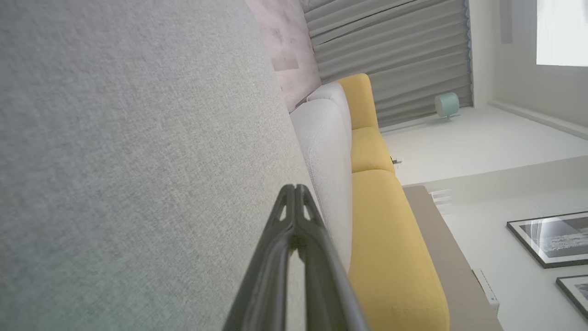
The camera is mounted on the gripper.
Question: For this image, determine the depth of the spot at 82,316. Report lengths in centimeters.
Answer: Its depth is about 9.2 cm.

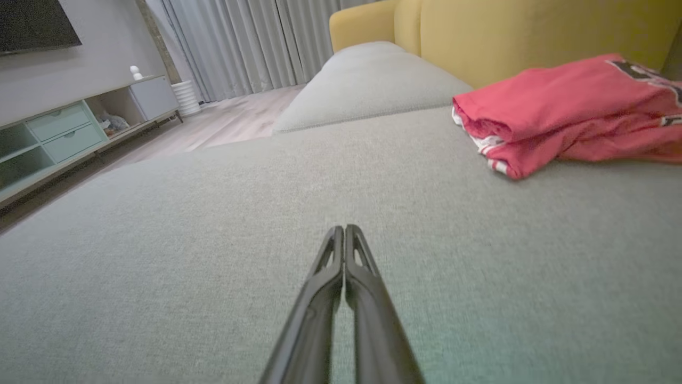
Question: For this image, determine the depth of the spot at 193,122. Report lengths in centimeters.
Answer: Its depth is about 270.9 cm.

